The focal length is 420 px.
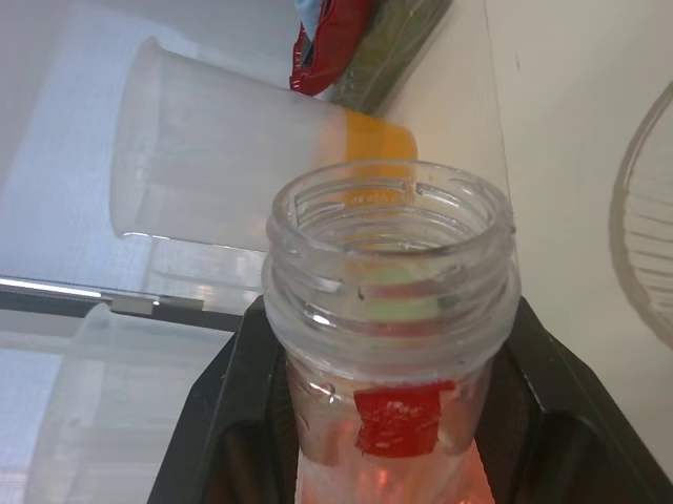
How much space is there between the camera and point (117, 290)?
68.1 centimetres

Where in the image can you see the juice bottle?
(389,273)

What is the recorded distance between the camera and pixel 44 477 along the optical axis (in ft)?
0.881

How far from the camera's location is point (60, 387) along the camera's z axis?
287mm

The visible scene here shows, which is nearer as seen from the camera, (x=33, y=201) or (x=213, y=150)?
(x=213, y=150)

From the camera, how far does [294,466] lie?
67mm

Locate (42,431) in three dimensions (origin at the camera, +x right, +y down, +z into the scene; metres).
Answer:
(-0.193, 0.118, 0.271)

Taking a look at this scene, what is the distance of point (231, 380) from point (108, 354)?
310 millimetres

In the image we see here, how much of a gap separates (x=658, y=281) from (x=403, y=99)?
34.8 centimetres

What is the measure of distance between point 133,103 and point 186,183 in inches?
2.81

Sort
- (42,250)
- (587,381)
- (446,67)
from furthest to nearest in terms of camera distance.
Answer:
(42,250) > (446,67) > (587,381)

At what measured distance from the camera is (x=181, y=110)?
32.7 cm

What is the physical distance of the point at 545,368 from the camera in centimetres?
6.2

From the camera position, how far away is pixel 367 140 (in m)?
0.378

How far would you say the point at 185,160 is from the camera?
32.0 centimetres

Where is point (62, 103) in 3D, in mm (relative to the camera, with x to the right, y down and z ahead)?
(-500, -273, 751)

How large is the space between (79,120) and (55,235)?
224mm

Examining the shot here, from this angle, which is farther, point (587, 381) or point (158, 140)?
point (158, 140)
